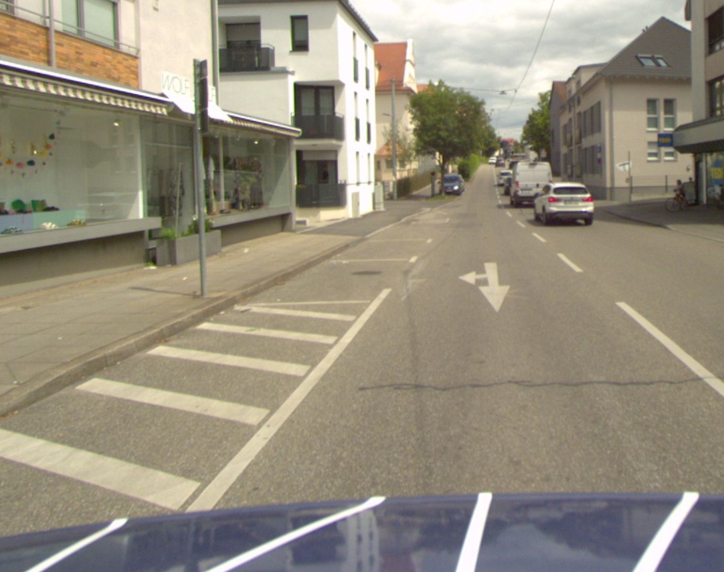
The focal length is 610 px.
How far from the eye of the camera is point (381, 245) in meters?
18.1

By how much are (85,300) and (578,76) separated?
47.5m

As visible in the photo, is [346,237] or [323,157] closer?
[346,237]

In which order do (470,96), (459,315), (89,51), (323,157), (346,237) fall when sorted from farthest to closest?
(470,96) > (323,157) > (346,237) > (89,51) > (459,315)

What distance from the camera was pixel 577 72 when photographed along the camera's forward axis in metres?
47.1

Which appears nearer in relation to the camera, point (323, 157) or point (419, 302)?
point (419, 302)

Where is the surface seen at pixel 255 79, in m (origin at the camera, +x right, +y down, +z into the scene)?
(-4.28, -8.88, 26.45)

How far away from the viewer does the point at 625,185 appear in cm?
3700

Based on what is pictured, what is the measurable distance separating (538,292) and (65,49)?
1125 cm

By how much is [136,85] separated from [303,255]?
6.21 meters

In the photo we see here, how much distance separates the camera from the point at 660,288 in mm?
8886

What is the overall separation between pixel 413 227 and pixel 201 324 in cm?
1676

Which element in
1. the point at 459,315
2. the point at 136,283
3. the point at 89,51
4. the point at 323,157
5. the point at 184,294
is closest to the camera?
the point at 459,315

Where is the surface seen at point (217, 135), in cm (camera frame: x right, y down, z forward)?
(-325, -362, 1508)

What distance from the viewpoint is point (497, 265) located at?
1255cm

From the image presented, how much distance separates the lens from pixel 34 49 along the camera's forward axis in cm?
1302

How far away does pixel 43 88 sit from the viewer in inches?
361

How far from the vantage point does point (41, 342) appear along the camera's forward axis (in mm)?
7472

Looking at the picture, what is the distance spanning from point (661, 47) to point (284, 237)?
33501 millimetres

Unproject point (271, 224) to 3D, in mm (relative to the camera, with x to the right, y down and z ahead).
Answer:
(-2471, -1908, 19047)

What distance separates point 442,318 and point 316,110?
71.5 ft

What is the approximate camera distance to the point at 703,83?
26.0 metres

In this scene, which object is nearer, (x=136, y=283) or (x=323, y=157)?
(x=136, y=283)
